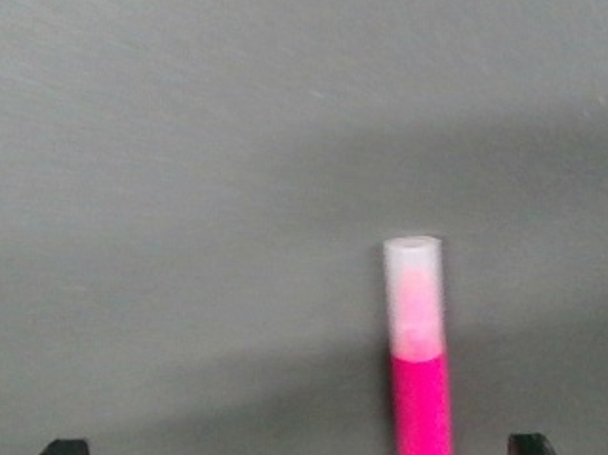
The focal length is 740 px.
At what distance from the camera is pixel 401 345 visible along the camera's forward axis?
0.758 feet

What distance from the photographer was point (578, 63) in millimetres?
216

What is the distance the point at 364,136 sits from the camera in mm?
222

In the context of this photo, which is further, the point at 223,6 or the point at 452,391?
the point at 452,391

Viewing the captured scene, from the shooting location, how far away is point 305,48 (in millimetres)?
216

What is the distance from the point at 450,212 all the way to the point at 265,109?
6.5cm

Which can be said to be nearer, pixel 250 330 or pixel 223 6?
pixel 223 6

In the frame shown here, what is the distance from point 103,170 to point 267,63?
0.193ft

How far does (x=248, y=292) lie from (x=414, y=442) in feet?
0.235

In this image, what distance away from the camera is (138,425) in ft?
0.801

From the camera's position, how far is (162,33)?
21.6cm

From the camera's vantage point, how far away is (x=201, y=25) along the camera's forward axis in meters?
0.215

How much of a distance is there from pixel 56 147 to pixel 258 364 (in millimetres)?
91

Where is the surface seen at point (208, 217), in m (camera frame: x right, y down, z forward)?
(-0.029, -0.003, 0.228)

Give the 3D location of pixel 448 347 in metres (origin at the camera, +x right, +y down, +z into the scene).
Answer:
(0.047, 0.039, 0.237)

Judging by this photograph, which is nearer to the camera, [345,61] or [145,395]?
[345,61]

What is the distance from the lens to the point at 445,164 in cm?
22.4

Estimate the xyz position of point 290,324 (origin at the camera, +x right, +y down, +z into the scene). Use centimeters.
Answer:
(-0.4, 3.1, 23.6)

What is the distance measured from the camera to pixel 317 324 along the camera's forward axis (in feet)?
0.774

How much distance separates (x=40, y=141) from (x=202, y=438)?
107 millimetres
